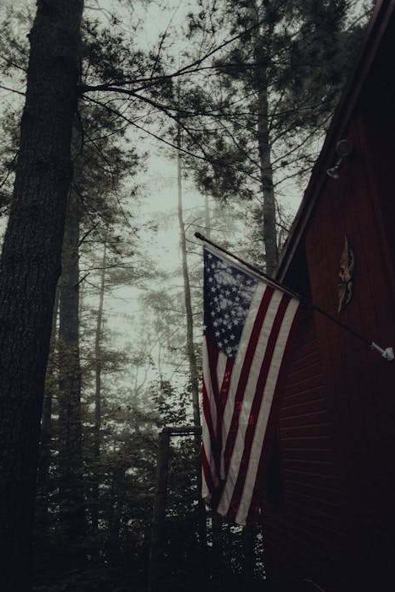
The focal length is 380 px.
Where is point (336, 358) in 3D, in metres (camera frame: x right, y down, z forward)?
(1.38, 0.62, 3.79)

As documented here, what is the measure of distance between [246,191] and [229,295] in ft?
11.4

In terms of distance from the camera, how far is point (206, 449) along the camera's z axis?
10.4ft

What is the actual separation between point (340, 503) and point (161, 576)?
396 centimetres

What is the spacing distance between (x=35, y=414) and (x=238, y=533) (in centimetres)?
618

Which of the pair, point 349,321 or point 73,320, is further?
point 73,320

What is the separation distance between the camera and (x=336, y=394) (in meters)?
3.78

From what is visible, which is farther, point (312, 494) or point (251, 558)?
point (251, 558)

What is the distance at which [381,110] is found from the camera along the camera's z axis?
3.27 meters

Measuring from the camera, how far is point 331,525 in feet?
14.1

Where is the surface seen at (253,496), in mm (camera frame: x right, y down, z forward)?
(418, 1494, 2840)

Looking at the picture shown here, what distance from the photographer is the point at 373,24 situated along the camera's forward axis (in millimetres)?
2854

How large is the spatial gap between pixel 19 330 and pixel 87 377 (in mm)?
12920

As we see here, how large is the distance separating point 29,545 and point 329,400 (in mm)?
3078

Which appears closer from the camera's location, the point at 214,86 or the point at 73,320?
the point at 214,86

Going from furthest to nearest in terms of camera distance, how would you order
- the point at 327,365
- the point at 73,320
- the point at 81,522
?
the point at 73,320
the point at 81,522
the point at 327,365

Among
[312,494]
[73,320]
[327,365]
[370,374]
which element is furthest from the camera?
[73,320]

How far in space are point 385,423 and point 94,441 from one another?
11851 mm

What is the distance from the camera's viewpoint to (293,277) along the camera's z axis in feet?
17.7

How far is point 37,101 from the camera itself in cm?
454

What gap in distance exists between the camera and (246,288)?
3.20m

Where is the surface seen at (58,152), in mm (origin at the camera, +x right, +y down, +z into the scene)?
(-1655, -1717, 4454)

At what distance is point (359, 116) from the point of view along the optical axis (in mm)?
3286
